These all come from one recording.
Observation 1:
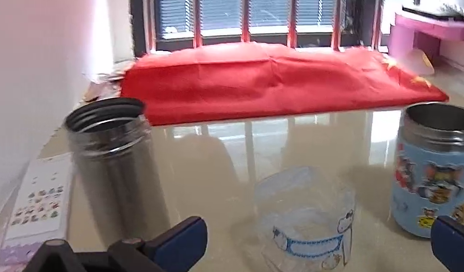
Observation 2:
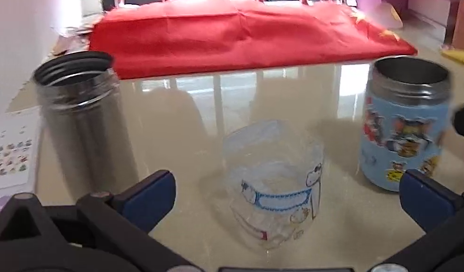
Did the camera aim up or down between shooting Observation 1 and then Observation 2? down
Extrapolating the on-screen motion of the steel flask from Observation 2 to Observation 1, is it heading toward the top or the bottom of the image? the bottom
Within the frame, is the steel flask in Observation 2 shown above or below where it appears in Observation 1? above
